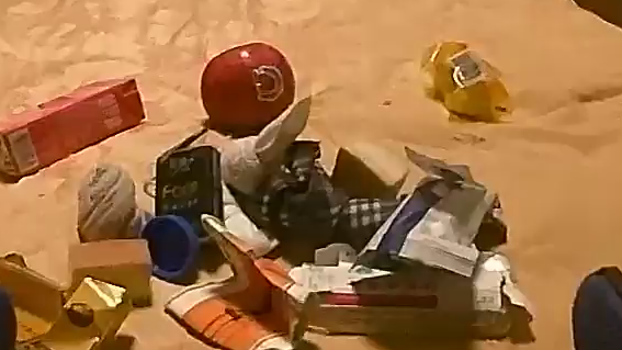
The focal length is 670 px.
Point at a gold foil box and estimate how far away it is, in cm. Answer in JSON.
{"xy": [61, 316], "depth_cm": 28.5}
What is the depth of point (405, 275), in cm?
30.3
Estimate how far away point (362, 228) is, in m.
0.364
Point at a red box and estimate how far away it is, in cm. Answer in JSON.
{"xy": [61, 123], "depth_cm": 48.5}
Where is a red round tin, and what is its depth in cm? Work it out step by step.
Location: (246, 85)
Edge pixels: (201, 100), (296, 79)
Apparent size = √((296 - 201)² + (100 - 79)²) = 97 px
Actual size ≈ 7.4 cm
Distance = focal length · actual size / apparent size = 670 · 7.4 / 97 = 51.1 cm
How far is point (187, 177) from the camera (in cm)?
40.4
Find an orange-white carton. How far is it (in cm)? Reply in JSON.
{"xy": [242, 316], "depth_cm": 30.9}
